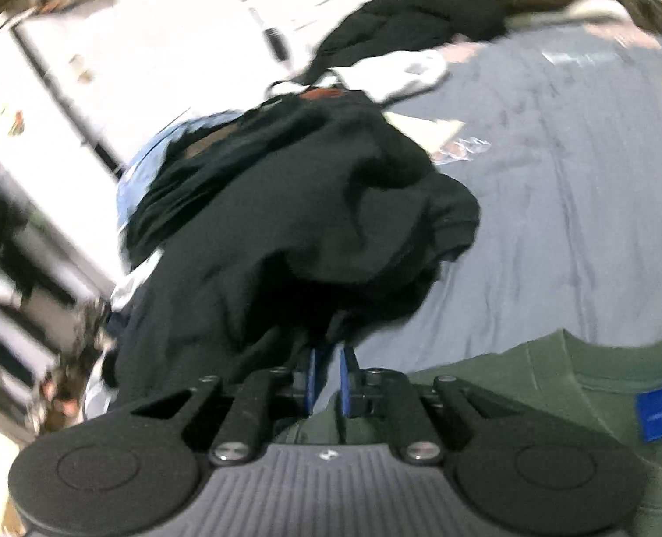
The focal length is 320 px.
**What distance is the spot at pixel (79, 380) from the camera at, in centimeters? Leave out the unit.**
139.7

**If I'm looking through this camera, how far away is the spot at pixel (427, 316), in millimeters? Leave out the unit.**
229

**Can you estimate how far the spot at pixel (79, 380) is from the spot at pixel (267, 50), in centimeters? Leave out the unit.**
209.8

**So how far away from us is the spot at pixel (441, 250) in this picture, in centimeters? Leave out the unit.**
25.0

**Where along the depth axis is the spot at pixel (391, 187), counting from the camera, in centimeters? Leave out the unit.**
26.0

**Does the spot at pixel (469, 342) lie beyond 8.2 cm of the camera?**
yes

